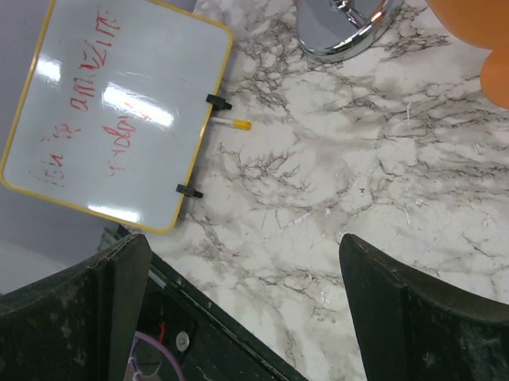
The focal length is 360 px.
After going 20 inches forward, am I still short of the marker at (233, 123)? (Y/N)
N.
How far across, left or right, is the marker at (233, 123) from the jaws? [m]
Probably 0.028 metres to the left.
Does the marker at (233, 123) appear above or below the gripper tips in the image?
In the image, the marker at (233, 123) is above the gripper tips.
